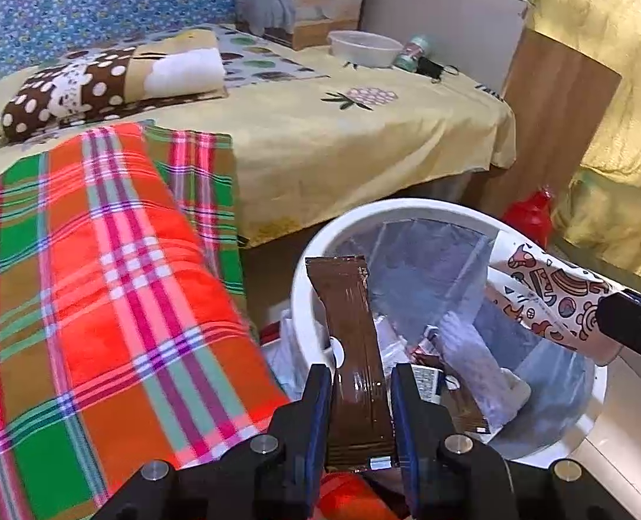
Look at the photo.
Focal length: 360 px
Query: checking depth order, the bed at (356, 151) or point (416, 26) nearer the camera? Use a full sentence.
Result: Between the bed at (356, 151) and point (416, 26), the one closer to the camera is the bed at (356, 151).
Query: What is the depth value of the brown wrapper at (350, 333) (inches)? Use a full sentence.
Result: Along the camera's viewing axis, the brown wrapper at (350, 333) is 5.0 in out.
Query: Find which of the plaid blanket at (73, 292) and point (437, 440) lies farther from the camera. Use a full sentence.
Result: Of the pair the plaid blanket at (73, 292) and point (437, 440), the one farther out is the plaid blanket at (73, 292).
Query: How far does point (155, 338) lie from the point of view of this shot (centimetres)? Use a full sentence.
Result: Seen from the camera, point (155, 338) lies at a depth of 18.6 cm.
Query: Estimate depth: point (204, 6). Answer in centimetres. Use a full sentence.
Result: The z-distance from the camera to point (204, 6) is 109.6 cm.
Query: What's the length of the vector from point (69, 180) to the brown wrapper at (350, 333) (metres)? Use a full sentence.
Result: Point (69, 180) and the brown wrapper at (350, 333) are 0.309 m apart.
